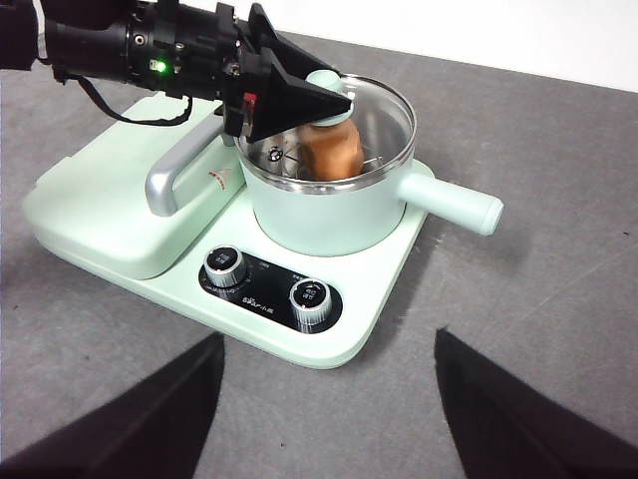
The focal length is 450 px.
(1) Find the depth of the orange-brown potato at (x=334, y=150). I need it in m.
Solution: 0.381 m
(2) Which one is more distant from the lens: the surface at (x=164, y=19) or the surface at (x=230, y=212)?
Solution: The surface at (x=230, y=212)
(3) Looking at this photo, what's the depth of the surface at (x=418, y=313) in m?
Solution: 0.426 m
